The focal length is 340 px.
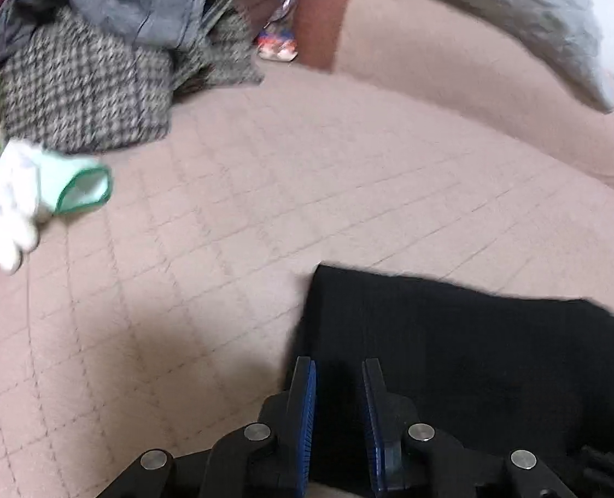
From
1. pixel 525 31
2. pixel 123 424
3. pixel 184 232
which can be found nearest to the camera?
pixel 123 424

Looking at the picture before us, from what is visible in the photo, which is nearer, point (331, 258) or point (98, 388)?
point (98, 388)

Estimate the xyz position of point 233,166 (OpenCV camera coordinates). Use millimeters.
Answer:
(-63, -72, 279)

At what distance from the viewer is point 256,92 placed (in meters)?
0.401

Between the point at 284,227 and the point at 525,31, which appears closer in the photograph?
the point at 284,227

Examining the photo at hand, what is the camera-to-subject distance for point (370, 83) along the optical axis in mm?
518

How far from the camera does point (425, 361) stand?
0.150m

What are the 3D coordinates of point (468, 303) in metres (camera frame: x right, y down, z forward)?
(0.095, 0.031, 0.181)

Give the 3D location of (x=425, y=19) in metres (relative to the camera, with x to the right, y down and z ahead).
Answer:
(0.183, -0.392, 0.441)

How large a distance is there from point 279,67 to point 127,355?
1.579 feet

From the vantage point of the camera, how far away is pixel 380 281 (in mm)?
188

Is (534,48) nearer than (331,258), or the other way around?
(331,258)

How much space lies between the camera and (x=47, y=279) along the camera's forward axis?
0.581ft

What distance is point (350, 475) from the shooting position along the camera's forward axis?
0.392 feet

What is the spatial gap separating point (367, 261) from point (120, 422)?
18.0 centimetres

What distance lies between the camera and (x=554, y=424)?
0.132 metres

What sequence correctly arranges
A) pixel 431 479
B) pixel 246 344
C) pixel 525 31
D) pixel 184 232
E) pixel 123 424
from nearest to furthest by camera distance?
1. pixel 431 479
2. pixel 123 424
3. pixel 246 344
4. pixel 184 232
5. pixel 525 31

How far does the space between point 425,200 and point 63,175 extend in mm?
294

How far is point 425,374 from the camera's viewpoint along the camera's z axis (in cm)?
14.5

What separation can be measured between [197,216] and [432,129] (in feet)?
1.050

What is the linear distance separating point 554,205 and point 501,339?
281 mm

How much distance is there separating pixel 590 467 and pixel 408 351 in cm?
12.6

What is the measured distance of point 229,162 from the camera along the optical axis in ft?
0.929
